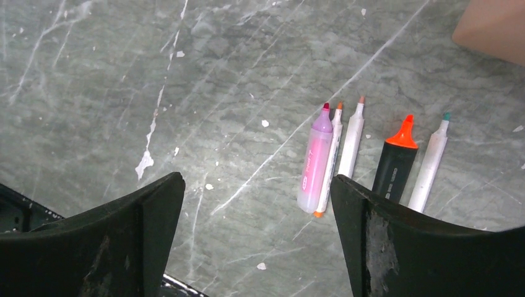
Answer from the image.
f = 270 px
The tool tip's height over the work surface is 12.1 centimeters.
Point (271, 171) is 0.0 centimeters above the work surface.
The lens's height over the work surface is 25.9 centimeters.
